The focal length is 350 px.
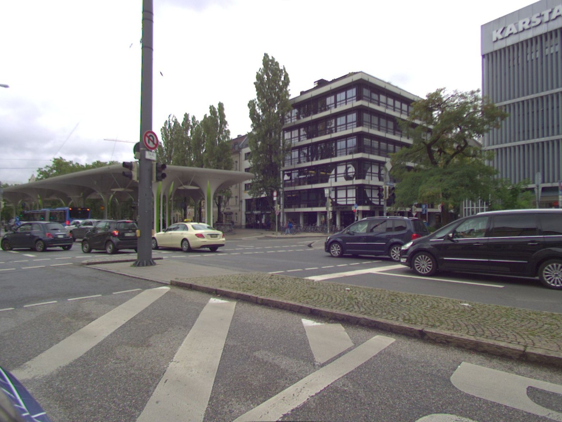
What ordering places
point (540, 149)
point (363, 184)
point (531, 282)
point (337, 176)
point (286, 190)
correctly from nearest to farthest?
point (531, 282)
point (540, 149)
point (363, 184)
point (337, 176)
point (286, 190)

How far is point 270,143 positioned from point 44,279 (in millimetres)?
46683

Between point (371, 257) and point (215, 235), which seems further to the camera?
point (215, 235)

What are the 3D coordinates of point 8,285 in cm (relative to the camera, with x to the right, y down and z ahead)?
(-620, 164, 812)

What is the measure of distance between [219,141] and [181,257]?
194 feet

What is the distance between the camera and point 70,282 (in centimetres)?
843

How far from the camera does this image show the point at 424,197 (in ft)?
60.9

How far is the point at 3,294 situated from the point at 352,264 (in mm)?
9342

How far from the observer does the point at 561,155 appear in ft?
96.2

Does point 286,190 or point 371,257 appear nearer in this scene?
point 371,257

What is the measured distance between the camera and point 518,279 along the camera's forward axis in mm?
8665

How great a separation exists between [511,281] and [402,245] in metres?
4.33

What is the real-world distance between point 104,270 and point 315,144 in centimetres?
4820

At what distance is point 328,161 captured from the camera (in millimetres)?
52598

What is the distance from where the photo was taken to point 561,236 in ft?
24.1

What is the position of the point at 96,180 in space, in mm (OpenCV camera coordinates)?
(-23554, -3821, 45352)

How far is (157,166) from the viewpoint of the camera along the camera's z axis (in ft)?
35.7

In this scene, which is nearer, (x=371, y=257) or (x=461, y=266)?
(x=461, y=266)

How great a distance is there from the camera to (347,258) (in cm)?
1400

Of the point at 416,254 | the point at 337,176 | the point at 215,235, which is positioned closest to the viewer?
the point at 416,254

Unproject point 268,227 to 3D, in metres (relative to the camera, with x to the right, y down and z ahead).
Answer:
(-1.88, 2.51, 55.69)

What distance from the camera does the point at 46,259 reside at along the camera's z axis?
46.8 feet

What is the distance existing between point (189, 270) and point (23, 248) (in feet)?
42.4
